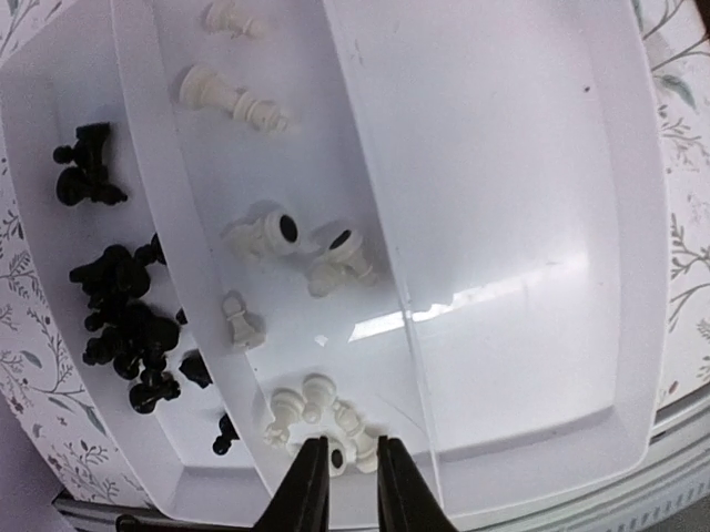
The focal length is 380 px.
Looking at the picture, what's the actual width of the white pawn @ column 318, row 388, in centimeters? About 1.4cm
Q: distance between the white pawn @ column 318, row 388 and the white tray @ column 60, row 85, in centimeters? About 21.1cm
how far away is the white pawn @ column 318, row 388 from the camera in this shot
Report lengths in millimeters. About 172mm
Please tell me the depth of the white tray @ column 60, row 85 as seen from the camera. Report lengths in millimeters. About 146mm
